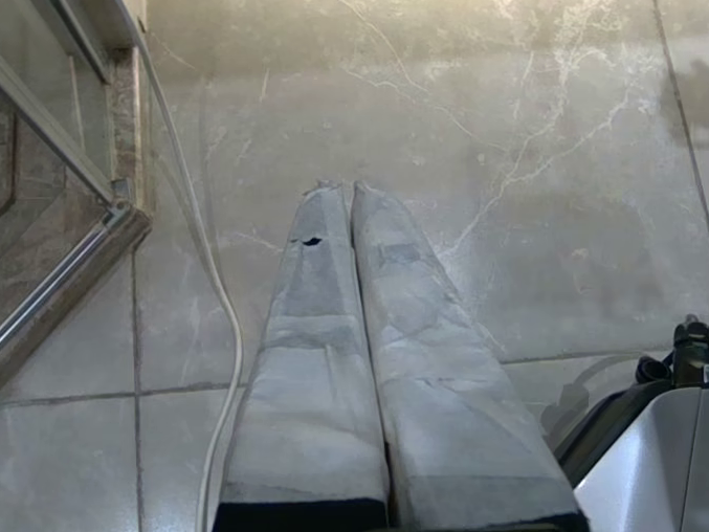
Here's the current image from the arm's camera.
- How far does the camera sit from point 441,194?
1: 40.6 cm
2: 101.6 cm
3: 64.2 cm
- 3
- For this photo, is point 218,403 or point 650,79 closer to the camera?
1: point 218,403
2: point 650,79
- 1
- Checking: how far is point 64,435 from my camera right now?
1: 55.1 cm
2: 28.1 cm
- 1
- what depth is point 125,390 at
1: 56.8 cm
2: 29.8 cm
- 1
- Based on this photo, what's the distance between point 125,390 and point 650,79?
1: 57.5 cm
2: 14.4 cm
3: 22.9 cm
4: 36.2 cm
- 1
